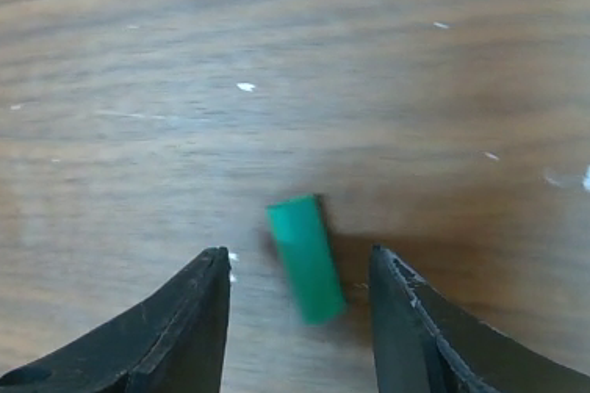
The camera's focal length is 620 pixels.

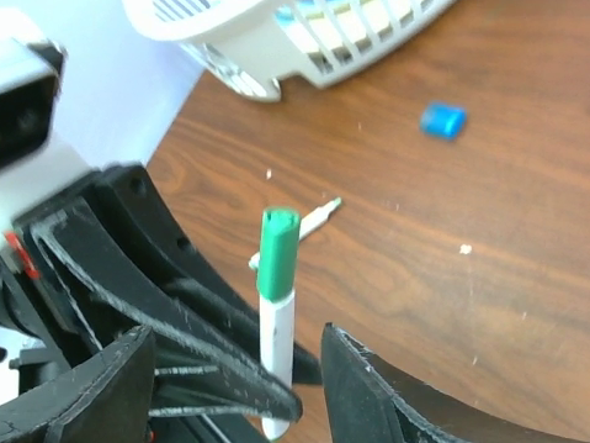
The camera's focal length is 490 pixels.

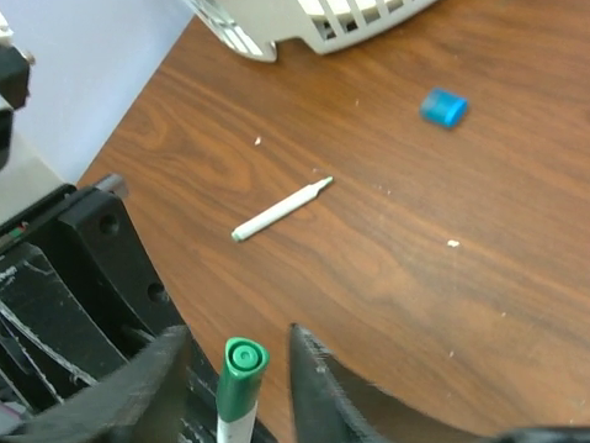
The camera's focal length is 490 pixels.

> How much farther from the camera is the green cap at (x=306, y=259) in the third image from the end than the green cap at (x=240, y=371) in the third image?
1.0 inches
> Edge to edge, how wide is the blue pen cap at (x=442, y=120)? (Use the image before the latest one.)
about 1.4 inches
